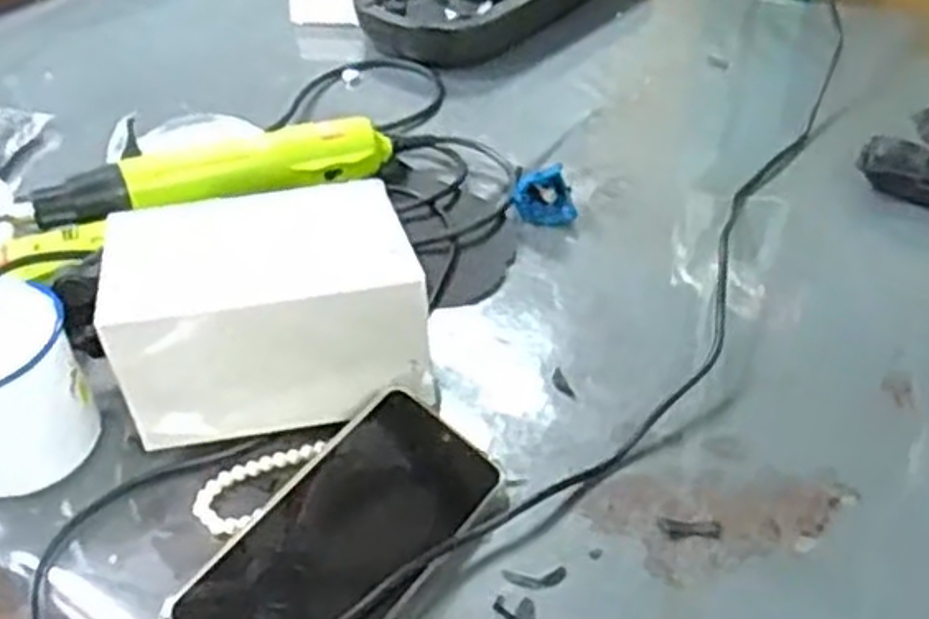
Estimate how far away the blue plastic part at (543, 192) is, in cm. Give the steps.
Endpoints: (509, 204), (575, 204)
Real size ≈ 4.3 cm
Apparent size = 575 − 509 = 66 px
Focal length ≈ 1010 px
Depth = focal length × real size ÷ apparent size = 1010 × 4.3 ÷ 66 = 65.8 cm
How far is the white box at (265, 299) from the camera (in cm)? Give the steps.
Endpoints: (98, 337), (427, 291)
Real size ≈ 17.9 cm
Apparent size = √((427 − 98)² + (337 − 291)²) = 332 px
Depth = focal length × real size ÷ apparent size = 1010 × 17.9 ÷ 332 = 54.5 cm
